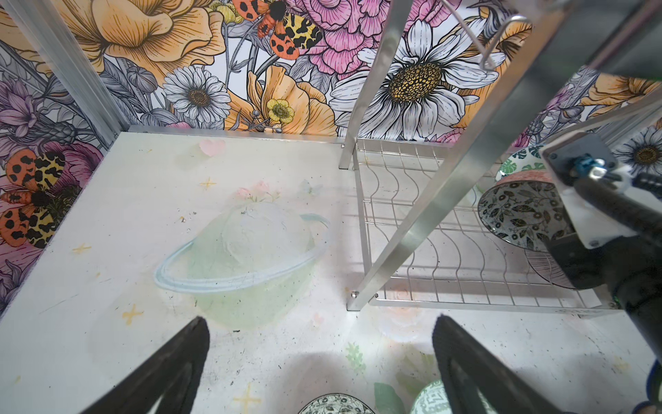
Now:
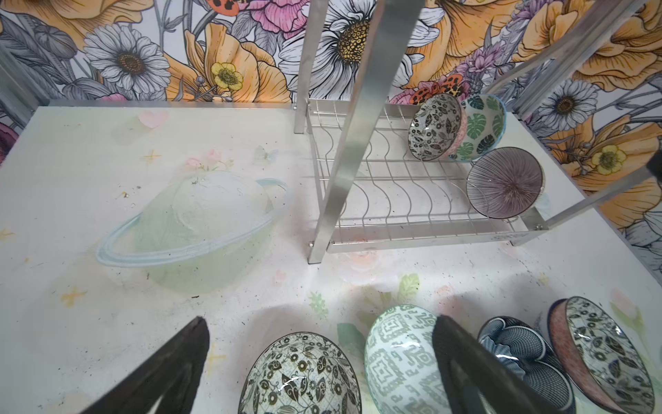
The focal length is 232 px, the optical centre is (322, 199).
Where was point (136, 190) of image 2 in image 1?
[192, 216]
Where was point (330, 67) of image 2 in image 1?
[379, 105]
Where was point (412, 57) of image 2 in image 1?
[465, 98]
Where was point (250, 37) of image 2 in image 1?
[306, 78]
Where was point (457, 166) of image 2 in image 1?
hidden
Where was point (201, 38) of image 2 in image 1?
[261, 78]
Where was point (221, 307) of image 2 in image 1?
[259, 346]
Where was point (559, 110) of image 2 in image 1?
[638, 159]
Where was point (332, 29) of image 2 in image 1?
[388, 71]
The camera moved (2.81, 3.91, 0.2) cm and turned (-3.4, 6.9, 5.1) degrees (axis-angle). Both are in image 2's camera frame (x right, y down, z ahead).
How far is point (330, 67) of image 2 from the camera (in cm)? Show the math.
Match in image 1: (379, 105)
Lens distortion: small, but non-square pixels can throw off triangulation
Estimated depth ≈ 51.6 cm
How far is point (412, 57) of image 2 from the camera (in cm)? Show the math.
Match in image 1: (465, 98)
Lens distortion: small, but non-square pixels can throw off triangulation
Estimated depth ≈ 53.5 cm
